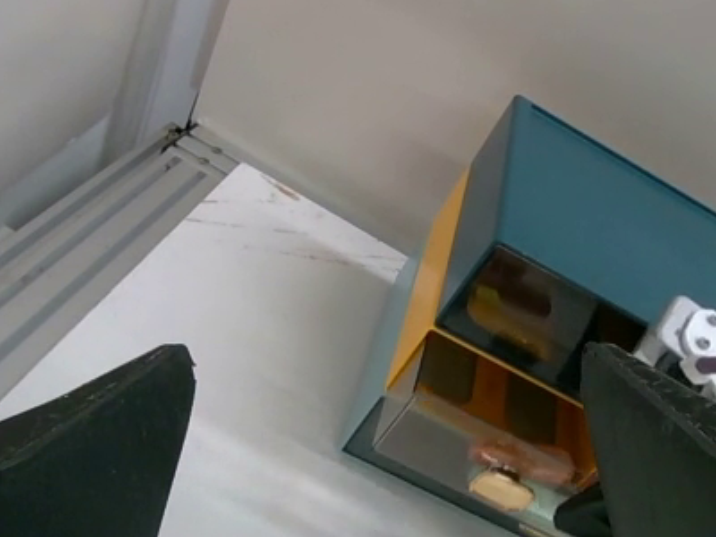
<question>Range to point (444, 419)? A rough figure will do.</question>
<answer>The photo places point (444, 419) at a depth of 19 inches.</answer>
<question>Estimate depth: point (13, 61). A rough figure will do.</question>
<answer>The range from the camera to point (13, 61) is 22 inches.</answer>
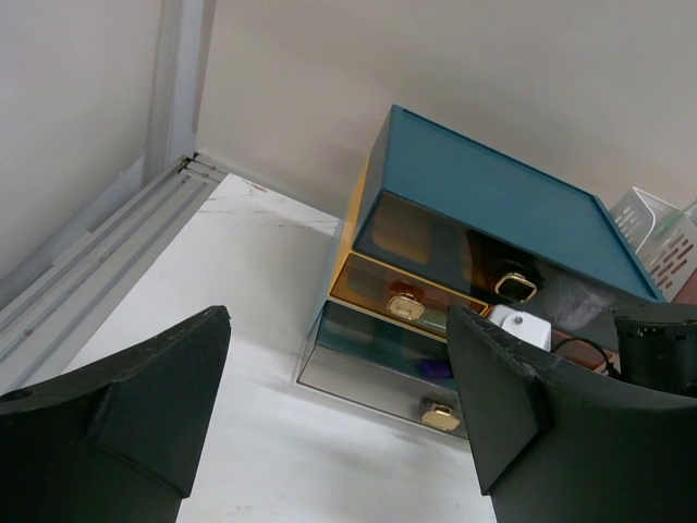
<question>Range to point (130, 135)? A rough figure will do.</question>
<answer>The photo places point (130, 135) at a depth of 27 inches.</answer>
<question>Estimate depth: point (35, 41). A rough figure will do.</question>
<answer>The range from the camera to point (35, 41) is 16 inches.</answer>
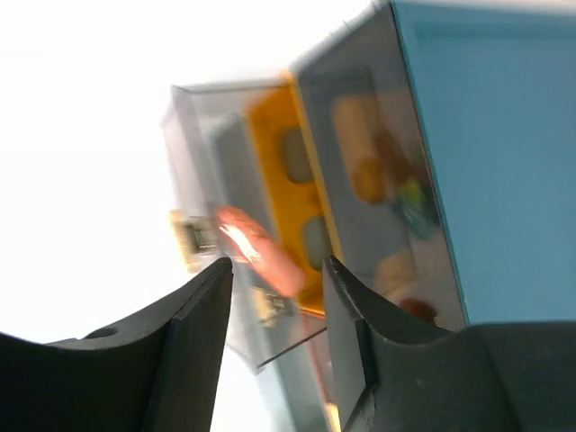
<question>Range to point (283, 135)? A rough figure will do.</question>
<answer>The photo places point (283, 135) at a depth of 11 inches.</answer>
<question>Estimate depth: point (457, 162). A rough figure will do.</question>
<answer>The range from the camera to point (457, 162) is 6 inches.</answer>
